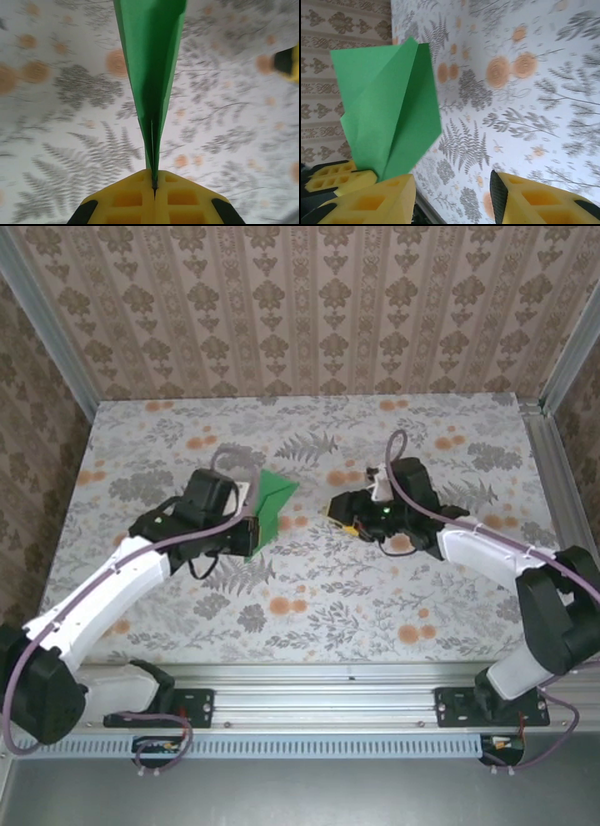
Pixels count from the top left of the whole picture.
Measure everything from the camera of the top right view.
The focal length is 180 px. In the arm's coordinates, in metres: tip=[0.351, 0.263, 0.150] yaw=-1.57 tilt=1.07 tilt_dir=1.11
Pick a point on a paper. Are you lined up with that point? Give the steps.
Paper: pixel (390, 116)
Going straight down, the gripper lands at: (581, 146)
Offset right in the picture: about -0.098 m
Offset up in the picture: about 0.029 m
Picture right, in the arm's axes = (cos(yaw), sin(yaw)) = (cos(-1.57), sin(-1.57)) = (0.001, -1.000)
Picture up, in the arm's axes = (-sin(yaw), cos(yaw)) = (1.000, 0.001)
Move = offset right * picture right + offset up * picture up = -0.098 * (0.001, -1.000) + 0.029 * (1.000, 0.001) = (0.029, 0.098) m
Target = tip + move = (0.351, 0.263) + (0.029, 0.098) = (0.380, 0.361) m
Length of the move = sqrt(0.029^2 + 0.098^2) = 0.102 m
Lined up (within 0.02 m)? 0.102 >= 0.02, so no
